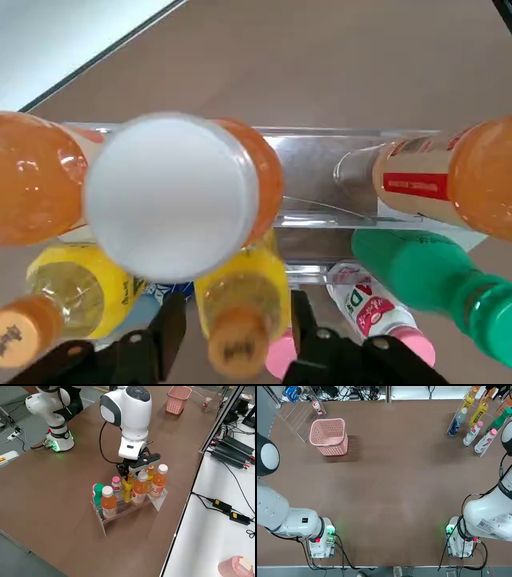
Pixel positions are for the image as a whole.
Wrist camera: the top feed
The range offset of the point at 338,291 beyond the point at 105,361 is 11.7 inches.
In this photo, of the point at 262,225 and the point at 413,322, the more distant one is the point at 413,322.
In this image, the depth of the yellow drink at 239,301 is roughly 5.6 inches.
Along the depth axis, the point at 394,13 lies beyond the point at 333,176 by 6.7 inches.
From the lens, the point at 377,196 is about 10.1 inches away.
